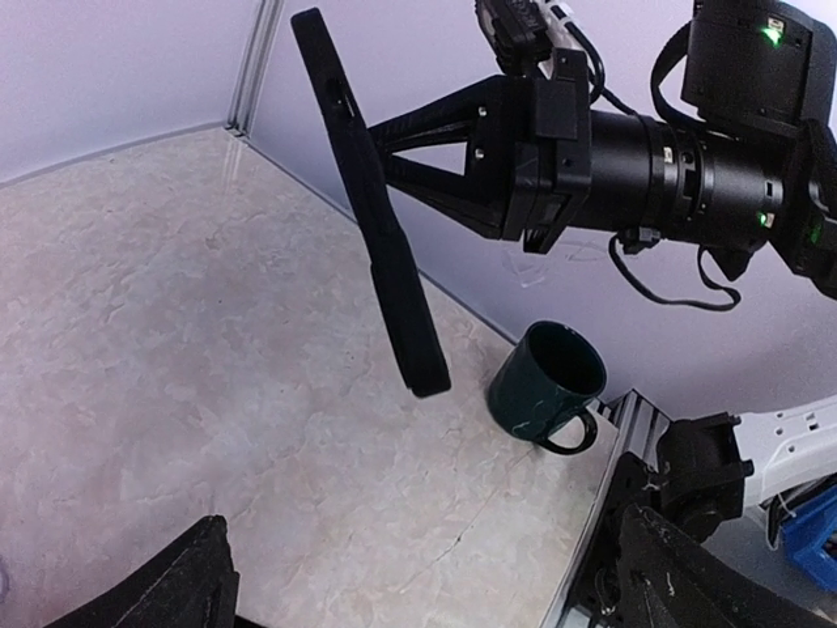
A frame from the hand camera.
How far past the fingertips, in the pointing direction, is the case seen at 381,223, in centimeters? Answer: 7 cm.
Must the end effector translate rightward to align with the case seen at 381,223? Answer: No.
